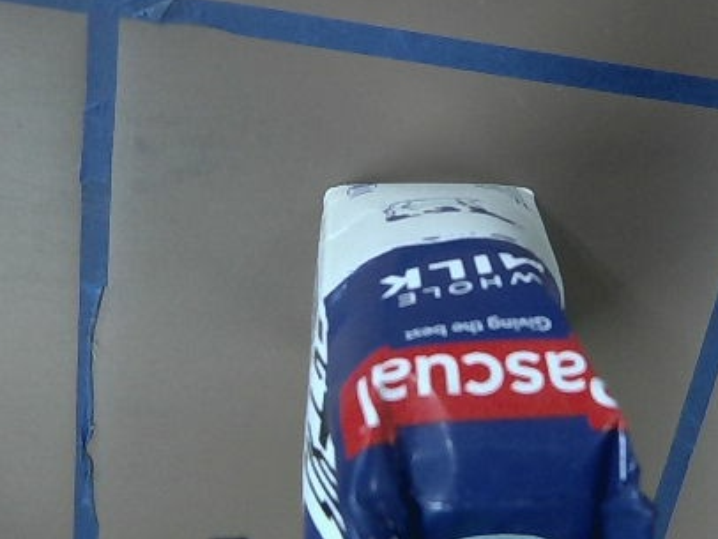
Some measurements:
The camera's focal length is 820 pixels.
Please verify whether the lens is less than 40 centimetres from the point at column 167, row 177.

Yes.

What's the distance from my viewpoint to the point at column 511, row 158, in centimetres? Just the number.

28.7

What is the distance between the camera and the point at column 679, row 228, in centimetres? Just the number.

29.4

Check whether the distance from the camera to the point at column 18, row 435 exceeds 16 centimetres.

Yes.

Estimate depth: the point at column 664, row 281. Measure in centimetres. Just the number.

30.2

